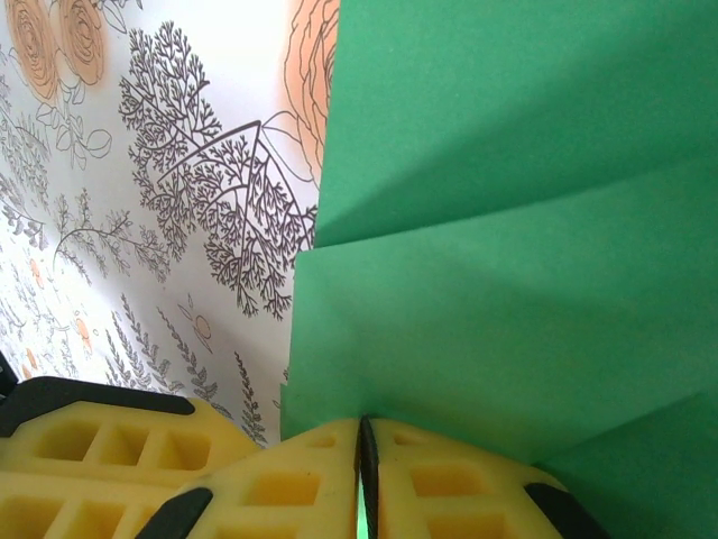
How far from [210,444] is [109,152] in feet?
0.310

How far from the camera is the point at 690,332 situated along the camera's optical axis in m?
0.048

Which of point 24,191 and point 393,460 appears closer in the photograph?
point 393,460

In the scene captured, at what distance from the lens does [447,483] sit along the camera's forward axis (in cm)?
7.1

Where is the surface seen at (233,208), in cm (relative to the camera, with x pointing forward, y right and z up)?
(10.1, -3.0, 1.4)

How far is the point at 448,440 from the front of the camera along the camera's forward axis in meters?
0.077

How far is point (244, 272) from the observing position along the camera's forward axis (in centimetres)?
10.6

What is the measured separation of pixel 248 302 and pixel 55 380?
1.96 inches

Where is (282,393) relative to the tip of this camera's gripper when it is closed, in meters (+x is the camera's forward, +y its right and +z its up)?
(0.017, -0.021, 0.004)

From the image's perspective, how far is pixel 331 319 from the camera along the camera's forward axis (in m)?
0.084

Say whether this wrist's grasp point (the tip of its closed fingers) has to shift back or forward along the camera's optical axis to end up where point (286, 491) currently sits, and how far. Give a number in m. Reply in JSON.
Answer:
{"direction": "back", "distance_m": 0.024}

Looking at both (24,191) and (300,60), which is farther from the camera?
(24,191)

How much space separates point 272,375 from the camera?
0.112 meters

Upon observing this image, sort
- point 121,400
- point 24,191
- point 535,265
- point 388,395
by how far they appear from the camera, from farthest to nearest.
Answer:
1. point 24,191
2. point 121,400
3. point 388,395
4. point 535,265

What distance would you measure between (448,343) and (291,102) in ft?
0.166

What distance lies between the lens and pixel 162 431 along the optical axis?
9.9 cm

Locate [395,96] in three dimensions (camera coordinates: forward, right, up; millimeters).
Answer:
(62, 5, 24)

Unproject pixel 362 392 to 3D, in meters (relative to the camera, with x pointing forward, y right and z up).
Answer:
(0.086, 0.000, -0.024)

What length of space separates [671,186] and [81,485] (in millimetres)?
106

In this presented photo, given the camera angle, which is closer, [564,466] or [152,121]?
[564,466]

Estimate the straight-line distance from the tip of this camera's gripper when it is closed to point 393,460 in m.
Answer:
0.024

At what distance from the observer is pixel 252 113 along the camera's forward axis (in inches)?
3.42

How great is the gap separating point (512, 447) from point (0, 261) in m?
0.354

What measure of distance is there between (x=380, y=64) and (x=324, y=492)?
6.1cm

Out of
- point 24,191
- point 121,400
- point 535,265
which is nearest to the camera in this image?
point 535,265

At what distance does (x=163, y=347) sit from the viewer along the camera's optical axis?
15.4 centimetres

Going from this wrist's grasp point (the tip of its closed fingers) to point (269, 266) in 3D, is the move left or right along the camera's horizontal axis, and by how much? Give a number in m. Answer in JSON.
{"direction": "left", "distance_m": 0.022}
